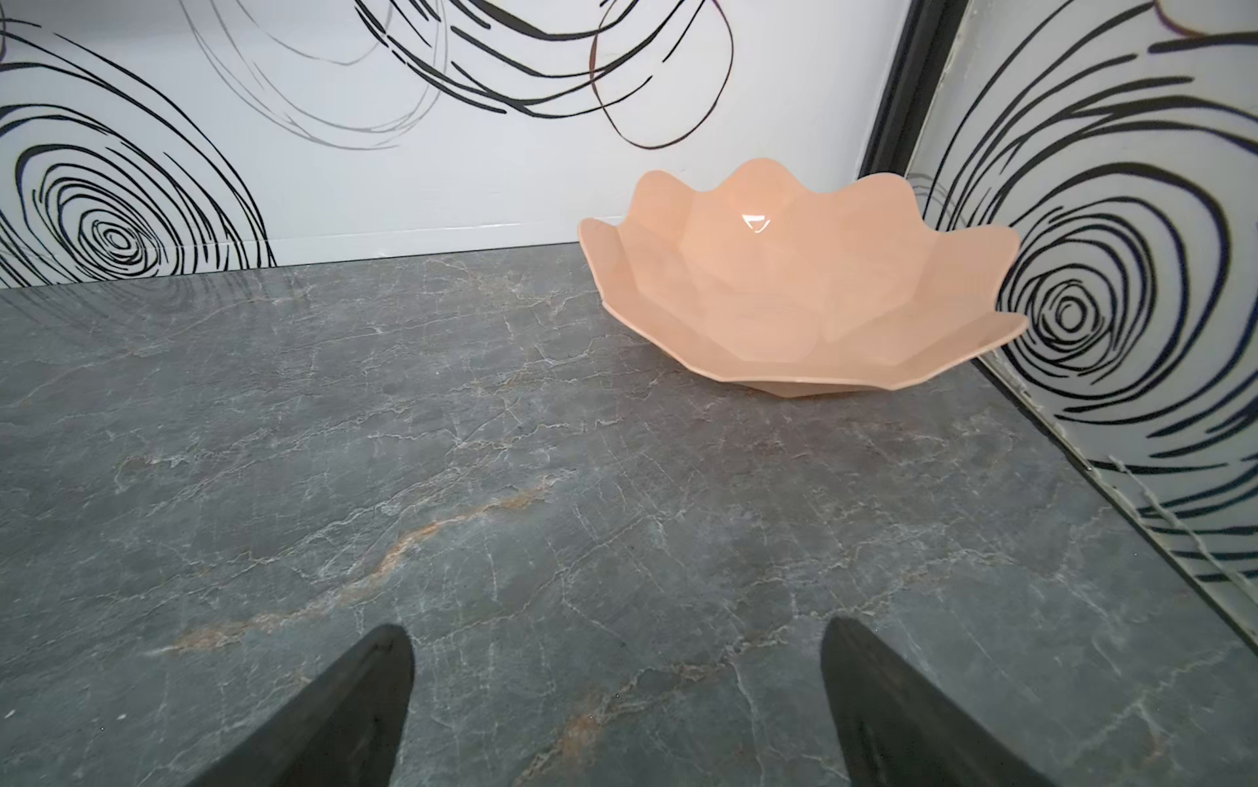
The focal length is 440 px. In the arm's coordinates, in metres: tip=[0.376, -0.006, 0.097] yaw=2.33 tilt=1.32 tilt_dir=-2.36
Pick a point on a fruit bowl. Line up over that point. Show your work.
Fruit bowl: pixel (797, 290)
Going straight down, the gripper lands at: (623, 752)
Error right in the picture ≈ 0.140 m
Error up in the picture ≈ 0.263 m
Picture right, in the arm's axes = (cos(yaw), sin(yaw)) = (cos(2.33), sin(2.33)) = (-0.688, 0.725)
Picture up, in the arm's axes = (-sin(yaw), cos(yaw)) = (-0.725, -0.688)
Move = error right × picture right + error up × picture up = 0.140 × (-0.688, 0.725) + 0.263 × (-0.725, -0.688) = (-0.287, -0.079) m
New position = tip + move = (0.376, -0.006) + (-0.287, -0.079) = (0.089, -0.085) m
Distance to move = √((-0.287)² + (-0.079)²) = 0.298 m
Lined up already (within 0.02 m)? 0.298 ≥ 0.02, so no
